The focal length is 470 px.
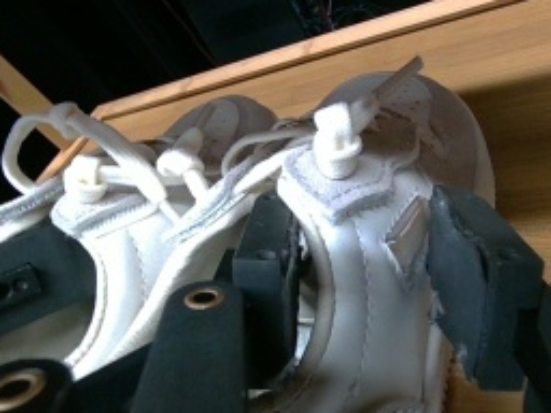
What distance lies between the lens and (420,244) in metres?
0.10

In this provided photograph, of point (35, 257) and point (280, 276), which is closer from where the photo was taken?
point (280, 276)

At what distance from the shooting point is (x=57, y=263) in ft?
0.38

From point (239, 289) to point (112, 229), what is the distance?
0.06 m

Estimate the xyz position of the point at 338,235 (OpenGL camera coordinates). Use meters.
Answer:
(0.013, -0.006, -0.091)

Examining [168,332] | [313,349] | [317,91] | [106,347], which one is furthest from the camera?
[317,91]

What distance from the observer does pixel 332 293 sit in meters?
0.09

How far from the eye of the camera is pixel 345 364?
0.09m

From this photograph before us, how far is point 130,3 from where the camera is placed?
1393 millimetres

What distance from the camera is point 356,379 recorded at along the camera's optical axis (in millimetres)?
88

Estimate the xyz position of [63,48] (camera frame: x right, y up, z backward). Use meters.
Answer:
(-0.601, 0.454, -1.387)

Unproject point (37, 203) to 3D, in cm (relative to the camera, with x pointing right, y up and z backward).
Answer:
(-6.7, 0.1, -14.0)

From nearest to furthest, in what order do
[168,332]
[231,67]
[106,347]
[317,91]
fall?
[168,332] → [106,347] → [317,91] → [231,67]

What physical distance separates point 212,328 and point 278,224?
0.091 ft

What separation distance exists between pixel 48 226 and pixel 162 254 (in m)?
0.03

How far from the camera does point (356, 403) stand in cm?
8.8

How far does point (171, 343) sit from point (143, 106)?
0.32 meters

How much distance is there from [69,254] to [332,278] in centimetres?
6.8

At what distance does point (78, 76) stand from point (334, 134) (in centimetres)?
151.0

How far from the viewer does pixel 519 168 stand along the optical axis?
151 millimetres

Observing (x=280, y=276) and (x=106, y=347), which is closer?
(x=280, y=276)

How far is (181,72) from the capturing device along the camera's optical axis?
1567 millimetres

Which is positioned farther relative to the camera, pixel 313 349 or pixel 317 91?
pixel 317 91
